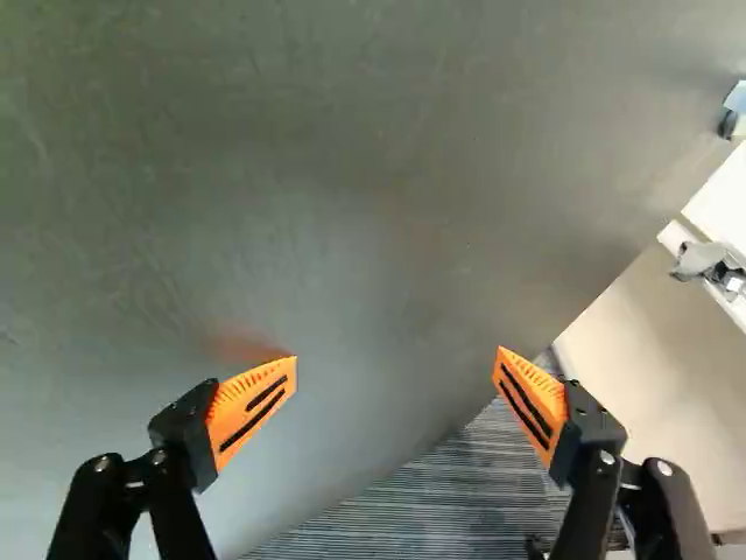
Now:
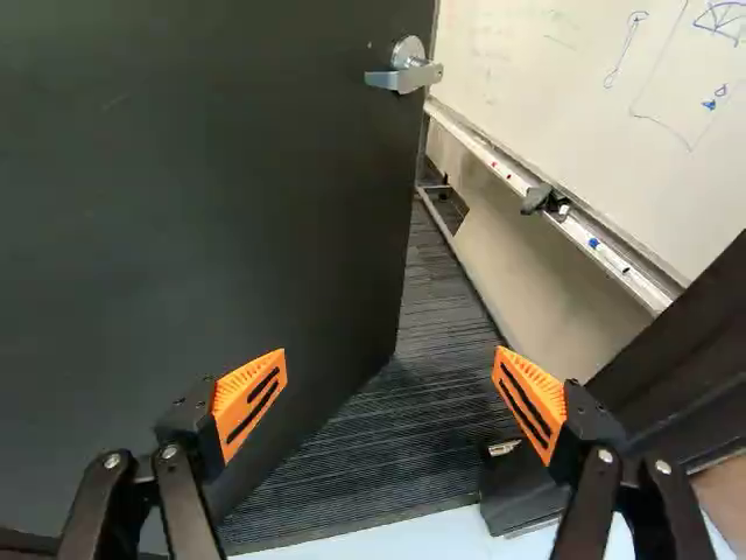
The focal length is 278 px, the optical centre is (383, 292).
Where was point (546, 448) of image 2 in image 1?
on the gripper
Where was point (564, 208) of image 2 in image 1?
[736, 282]
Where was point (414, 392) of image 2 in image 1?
[457, 450]
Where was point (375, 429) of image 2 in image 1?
[406, 488]
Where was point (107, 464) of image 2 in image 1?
on the gripper
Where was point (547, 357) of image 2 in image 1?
[632, 446]
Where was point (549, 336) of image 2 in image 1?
[643, 423]
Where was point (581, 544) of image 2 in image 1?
on the gripper
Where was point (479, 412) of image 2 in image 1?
[533, 494]
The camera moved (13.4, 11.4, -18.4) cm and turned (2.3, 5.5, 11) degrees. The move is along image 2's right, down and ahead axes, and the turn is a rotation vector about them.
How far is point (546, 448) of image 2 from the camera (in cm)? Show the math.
In image 1: it moves with the camera, so can't triangulate
Estimated depth ≈ 12.4 cm
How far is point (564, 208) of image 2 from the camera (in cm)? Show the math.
In image 1: (736, 282)
Lens distortion: too large to triangulate
Estimated depth ≈ 80.3 cm
